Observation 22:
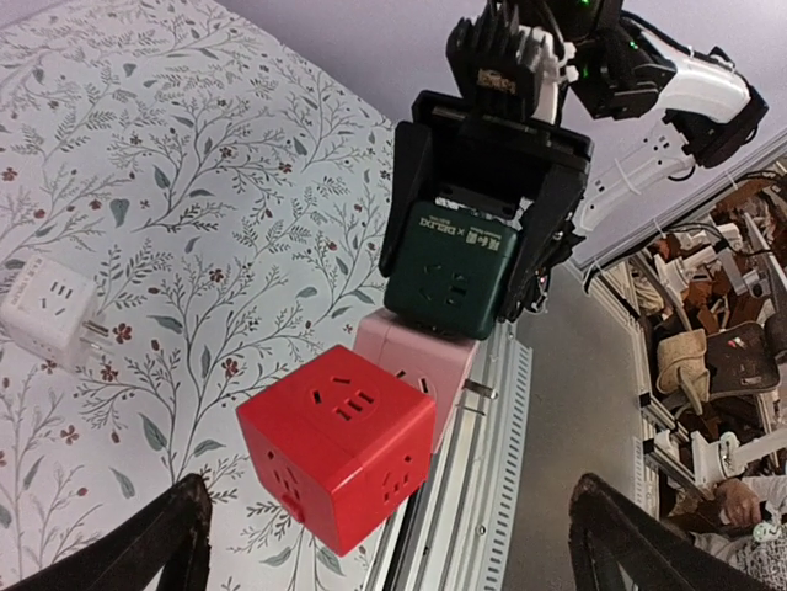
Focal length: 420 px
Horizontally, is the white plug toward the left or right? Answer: left
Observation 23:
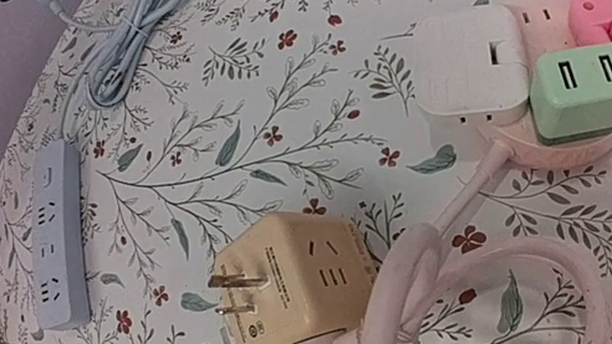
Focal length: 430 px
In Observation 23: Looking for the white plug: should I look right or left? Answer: right
